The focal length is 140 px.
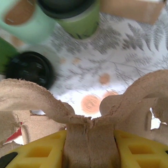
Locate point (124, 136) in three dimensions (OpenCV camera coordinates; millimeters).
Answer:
(24, 30, 78)

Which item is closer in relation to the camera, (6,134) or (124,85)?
(6,134)

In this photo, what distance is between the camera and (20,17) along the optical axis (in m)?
0.216

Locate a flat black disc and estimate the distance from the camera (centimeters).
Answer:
[30,68], 27.2 centimeters

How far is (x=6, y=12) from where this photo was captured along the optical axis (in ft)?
0.647

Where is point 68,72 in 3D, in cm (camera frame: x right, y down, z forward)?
(-3.1, -2.3, 27.5)

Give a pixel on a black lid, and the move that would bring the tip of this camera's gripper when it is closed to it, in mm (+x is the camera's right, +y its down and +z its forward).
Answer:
(74, 14), offset (-17, -121, 74)

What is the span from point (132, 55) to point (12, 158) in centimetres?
24.3

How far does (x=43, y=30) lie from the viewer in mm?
267

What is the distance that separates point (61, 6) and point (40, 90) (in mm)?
127

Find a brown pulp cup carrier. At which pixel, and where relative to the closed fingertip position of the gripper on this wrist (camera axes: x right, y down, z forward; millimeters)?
(91, 143), offset (-1, -6, -25)

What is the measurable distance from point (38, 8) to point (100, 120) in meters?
0.227

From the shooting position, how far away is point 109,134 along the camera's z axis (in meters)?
0.072

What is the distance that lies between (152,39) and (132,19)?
5.4 cm

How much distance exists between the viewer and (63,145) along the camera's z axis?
69 millimetres

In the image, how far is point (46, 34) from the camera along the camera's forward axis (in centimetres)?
28.3

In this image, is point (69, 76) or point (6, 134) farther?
point (69, 76)

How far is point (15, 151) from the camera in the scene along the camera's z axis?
65 mm

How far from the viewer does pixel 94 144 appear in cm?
6.8

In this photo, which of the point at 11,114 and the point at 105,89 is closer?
the point at 11,114
